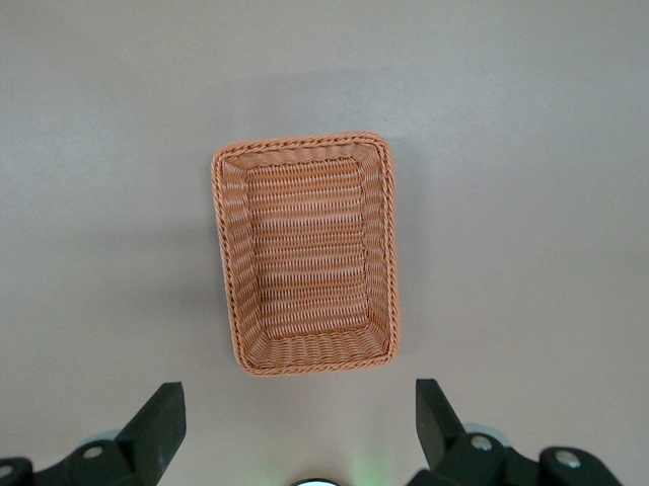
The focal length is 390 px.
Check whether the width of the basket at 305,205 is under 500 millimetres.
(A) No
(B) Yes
(B) Yes
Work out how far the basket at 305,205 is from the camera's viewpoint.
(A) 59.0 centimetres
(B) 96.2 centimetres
(A) 59.0 centimetres
